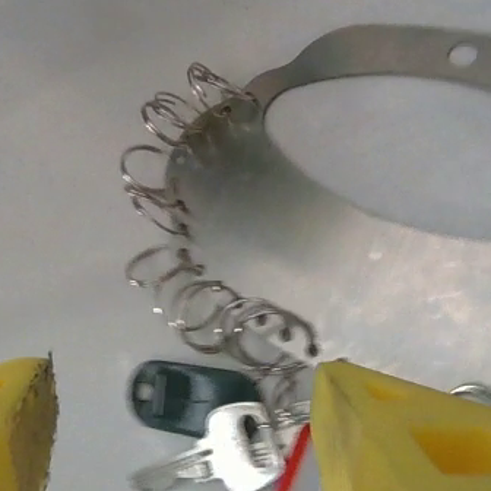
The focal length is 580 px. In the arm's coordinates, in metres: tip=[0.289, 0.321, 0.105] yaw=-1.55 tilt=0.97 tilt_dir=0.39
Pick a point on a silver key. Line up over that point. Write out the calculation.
Silver key: pixel (222, 444)
Going straight down, the gripper lands at: (331, 407)
Gap right in the picture: about -0.034 m
Gap up in the picture: about -0.010 m
Picture right, in the arm's axes = (cos(yaw), sin(yaw)) = (cos(-1.55), sin(-1.55)) = (0.021, -1.000)
Picture up, in the arm's axes = (-sin(yaw), cos(yaw)) = (1.000, 0.021)
Move = gap right * picture right + gap up * picture up = -0.034 * (0.021, -1.000) + (-0.010) * (1.000, 0.021) = (-0.011, 0.034) m
Target = tip + move = (0.289, 0.321) + (-0.011, 0.034) = (0.278, 0.355) m
Distance to move = sqrt((-0.011)^2 + 0.034^2) = 0.036 m
Lined up already (within 0.02 m)? 0.036 >= 0.02, so no
